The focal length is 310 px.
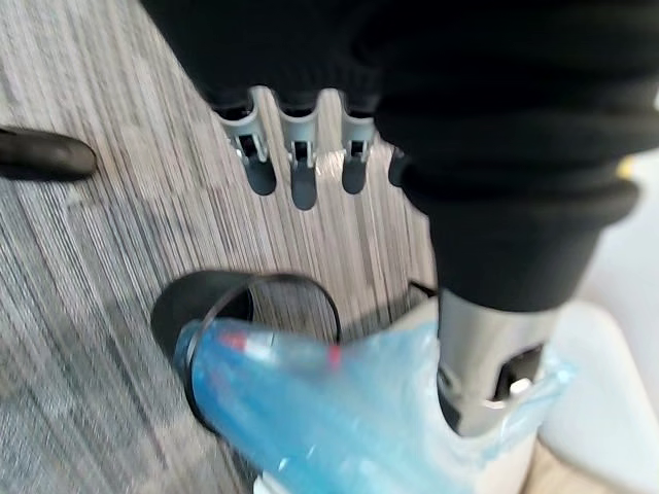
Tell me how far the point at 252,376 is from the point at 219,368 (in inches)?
1.65

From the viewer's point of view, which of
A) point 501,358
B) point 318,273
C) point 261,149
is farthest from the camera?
point 318,273

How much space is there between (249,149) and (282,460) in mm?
223

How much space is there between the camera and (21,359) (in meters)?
0.402

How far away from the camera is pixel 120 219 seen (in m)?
0.465

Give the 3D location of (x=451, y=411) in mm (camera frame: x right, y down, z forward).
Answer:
(28, 40, 78)

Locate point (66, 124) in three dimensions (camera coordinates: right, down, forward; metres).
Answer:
(-0.371, -0.176, 0.416)

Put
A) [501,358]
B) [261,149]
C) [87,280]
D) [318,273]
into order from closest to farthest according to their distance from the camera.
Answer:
[501,358] < [261,149] < [87,280] < [318,273]

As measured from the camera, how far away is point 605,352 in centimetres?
64.3

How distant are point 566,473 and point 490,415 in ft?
2.967

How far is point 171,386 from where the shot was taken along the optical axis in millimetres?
528

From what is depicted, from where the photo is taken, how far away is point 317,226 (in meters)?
0.706

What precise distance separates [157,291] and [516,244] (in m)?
0.560

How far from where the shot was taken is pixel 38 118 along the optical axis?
0.396 m

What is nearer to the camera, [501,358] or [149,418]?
[501,358]

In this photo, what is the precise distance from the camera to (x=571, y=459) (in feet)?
2.341

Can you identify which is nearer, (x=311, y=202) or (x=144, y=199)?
(x=311, y=202)

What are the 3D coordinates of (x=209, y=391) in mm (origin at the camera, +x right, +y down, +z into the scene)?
(-127, 134, 300)

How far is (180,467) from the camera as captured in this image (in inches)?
21.59

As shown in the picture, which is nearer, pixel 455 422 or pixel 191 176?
pixel 455 422

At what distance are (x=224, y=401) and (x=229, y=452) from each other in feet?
1.389

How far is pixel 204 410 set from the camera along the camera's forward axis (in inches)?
11.95
